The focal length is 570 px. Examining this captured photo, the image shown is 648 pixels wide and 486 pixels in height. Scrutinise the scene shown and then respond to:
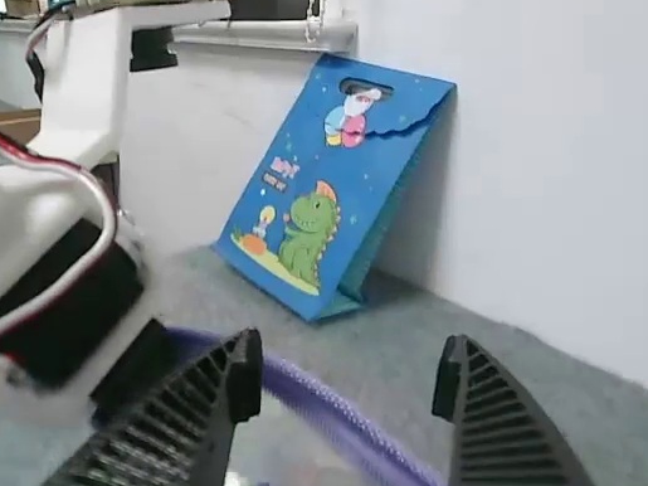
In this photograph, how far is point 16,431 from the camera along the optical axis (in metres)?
0.403

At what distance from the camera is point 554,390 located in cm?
45.9

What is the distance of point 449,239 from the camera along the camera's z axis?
58.3 cm

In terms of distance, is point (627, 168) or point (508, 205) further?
point (508, 205)

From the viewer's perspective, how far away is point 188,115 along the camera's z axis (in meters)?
0.937

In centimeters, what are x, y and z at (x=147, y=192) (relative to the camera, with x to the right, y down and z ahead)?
(-34.8, -10.1, 111.5)

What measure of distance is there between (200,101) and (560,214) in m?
0.605

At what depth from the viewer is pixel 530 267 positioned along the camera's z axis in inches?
20.57

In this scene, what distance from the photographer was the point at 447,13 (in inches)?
21.04

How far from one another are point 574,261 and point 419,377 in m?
0.166

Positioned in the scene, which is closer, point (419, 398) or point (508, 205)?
point (419, 398)

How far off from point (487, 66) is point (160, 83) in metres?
0.658

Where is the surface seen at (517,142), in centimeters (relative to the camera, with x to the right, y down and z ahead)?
(17.2, -8.9, 50.7)

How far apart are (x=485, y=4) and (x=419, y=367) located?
0.323 meters

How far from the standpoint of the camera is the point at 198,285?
0.619m

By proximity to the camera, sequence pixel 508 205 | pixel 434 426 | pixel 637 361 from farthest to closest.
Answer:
1. pixel 508 205
2. pixel 637 361
3. pixel 434 426

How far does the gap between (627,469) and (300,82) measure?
0.532 m

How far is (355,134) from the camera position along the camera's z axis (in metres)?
0.584

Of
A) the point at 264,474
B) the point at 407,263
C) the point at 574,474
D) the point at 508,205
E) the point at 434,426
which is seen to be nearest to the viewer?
the point at 574,474

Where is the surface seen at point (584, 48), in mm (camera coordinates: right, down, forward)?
(204, -152, 448)

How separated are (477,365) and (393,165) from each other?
441 mm

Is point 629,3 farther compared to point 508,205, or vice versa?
point 508,205

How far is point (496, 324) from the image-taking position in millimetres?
551
